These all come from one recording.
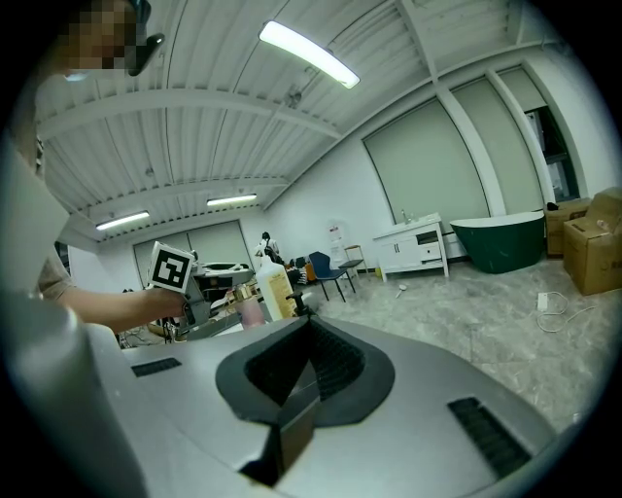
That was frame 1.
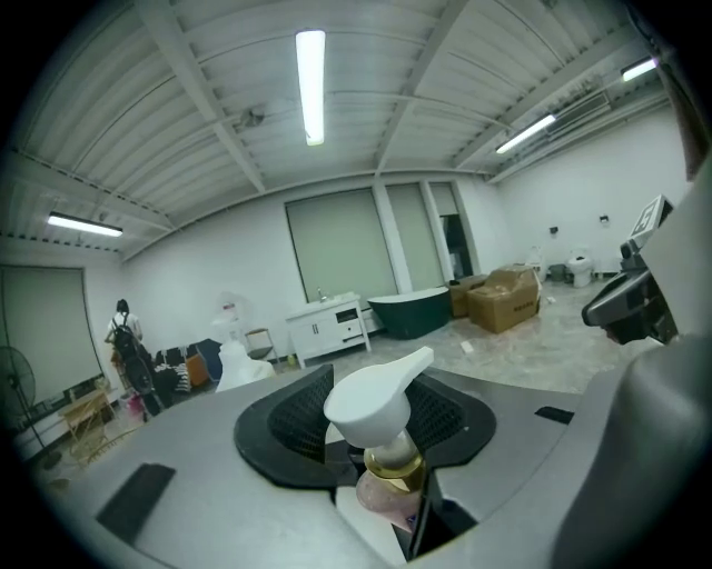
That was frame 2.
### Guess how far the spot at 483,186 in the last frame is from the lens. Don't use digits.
three hundred twenty-four centimetres

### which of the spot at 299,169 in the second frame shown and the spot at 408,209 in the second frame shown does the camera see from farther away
the spot at 408,209 in the second frame shown

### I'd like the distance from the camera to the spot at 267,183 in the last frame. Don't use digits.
two hundred twenty-two centimetres

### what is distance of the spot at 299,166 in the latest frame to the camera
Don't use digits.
two hundred nineteen centimetres

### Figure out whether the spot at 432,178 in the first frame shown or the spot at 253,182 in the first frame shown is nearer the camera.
the spot at 432,178 in the first frame shown

